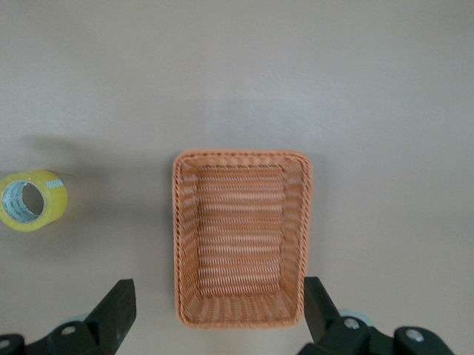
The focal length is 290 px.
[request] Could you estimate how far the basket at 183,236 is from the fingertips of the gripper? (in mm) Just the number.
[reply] 378
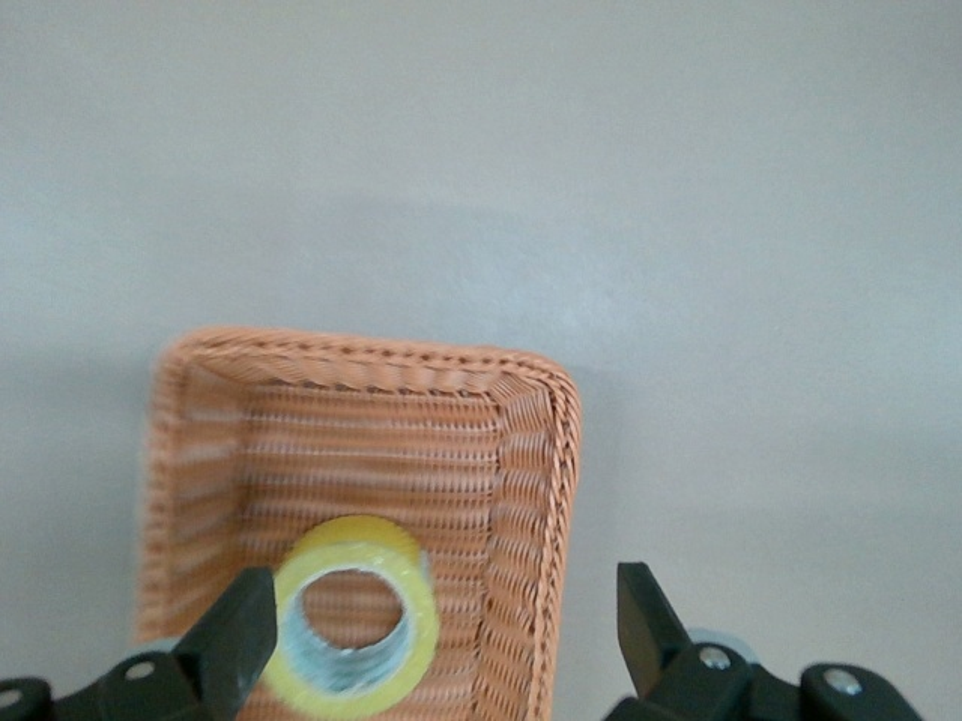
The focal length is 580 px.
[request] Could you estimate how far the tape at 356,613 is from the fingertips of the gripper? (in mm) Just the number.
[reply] 271
